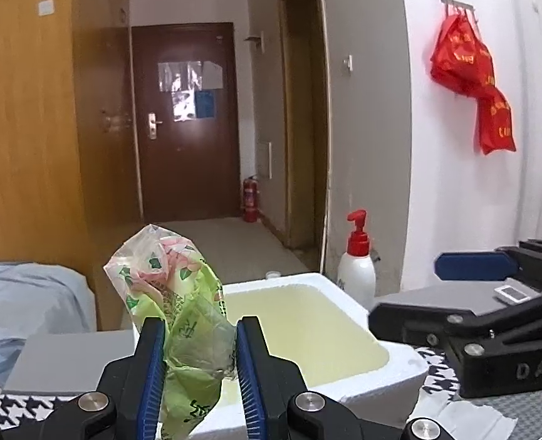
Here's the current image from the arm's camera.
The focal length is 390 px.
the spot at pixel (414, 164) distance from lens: 1.47 m.
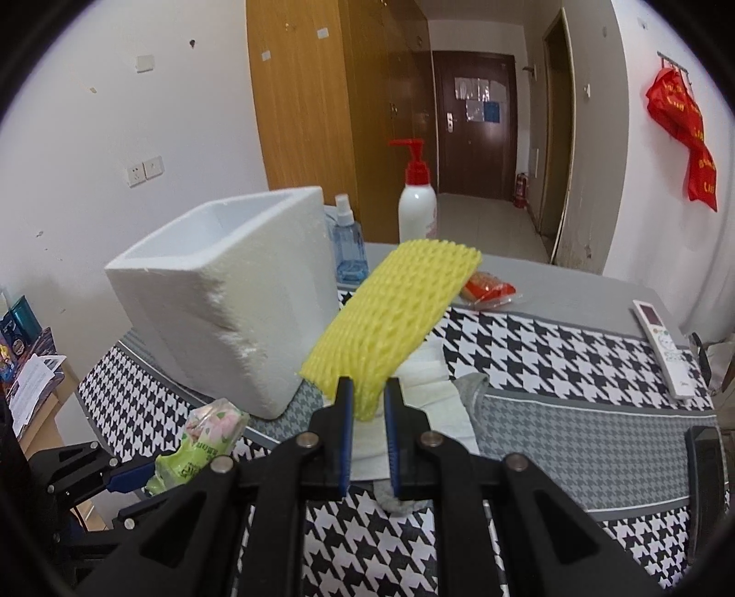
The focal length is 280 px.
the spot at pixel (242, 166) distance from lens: 1.29 m.
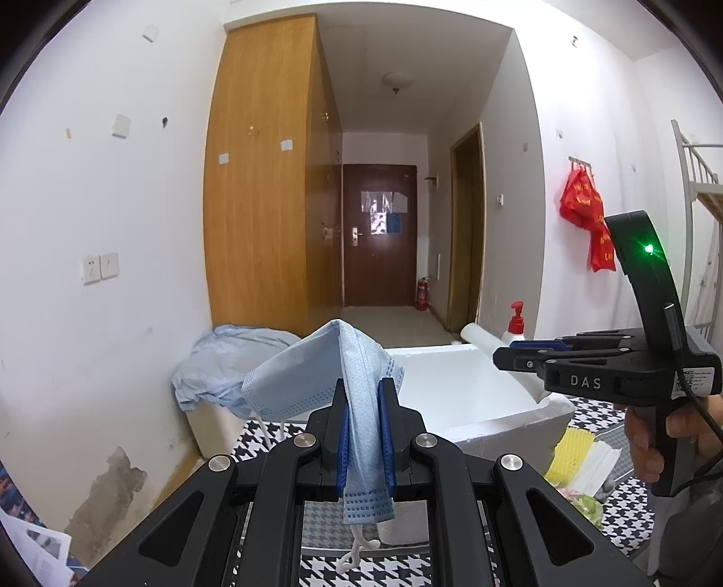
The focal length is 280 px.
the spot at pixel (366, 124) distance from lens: 3.30 m.
